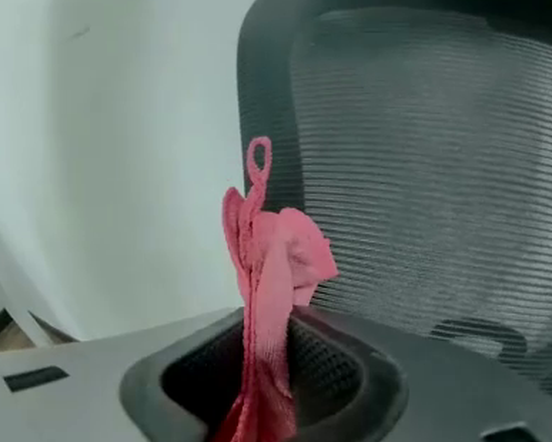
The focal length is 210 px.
1. Point (89,120) vs the pink cloth: is the first one farther from the camera? Not visible? Then just say "unknown".
Yes.
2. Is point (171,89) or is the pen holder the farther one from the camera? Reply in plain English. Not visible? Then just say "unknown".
unknown
